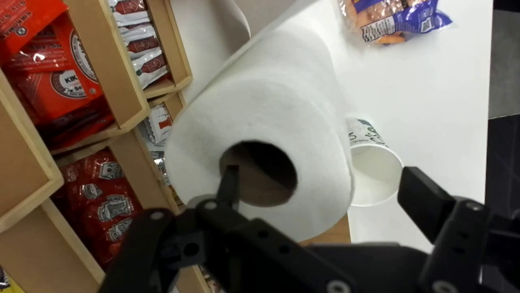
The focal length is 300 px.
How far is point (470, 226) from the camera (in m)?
0.097
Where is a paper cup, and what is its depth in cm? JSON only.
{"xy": [376, 162], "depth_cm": 39.6}
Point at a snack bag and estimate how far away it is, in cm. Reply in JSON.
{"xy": [388, 19], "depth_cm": 33.2}
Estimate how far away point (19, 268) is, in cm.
20.0
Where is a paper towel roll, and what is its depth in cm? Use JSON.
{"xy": [268, 106], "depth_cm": 14.3}
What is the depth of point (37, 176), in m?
0.198
